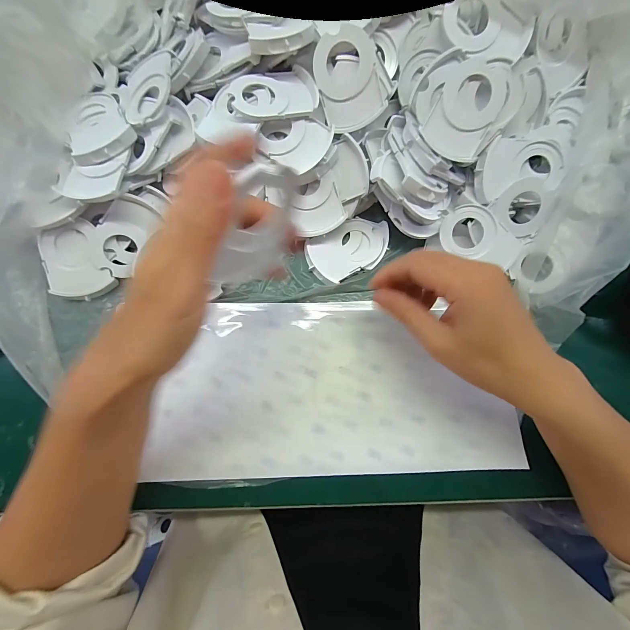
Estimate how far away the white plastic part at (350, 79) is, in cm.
26.7
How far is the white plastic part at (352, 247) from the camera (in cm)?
30.1
